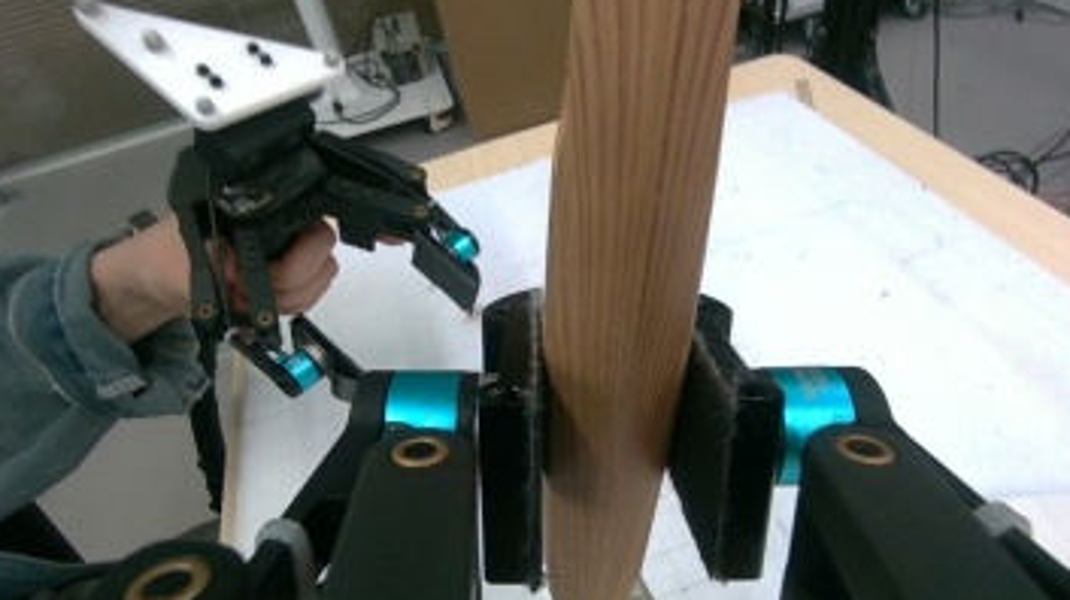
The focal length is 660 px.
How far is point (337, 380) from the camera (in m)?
0.260
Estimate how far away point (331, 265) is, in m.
0.346
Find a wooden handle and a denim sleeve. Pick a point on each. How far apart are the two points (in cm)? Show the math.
Wooden handle: pixel (656, 4), depth ≈ 6.2 cm
Denim sleeve: pixel (16, 380), depth ≈ 36.5 cm
Gap in the image plane ≈ 30.7 cm
Depth gap = 36.5 - 6.2 = 30.3 cm
Straight-line distance = √(gap in the image plane² + depth gap²) = √(30.7² + 30.3²) = 43.1 cm
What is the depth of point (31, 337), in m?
0.350
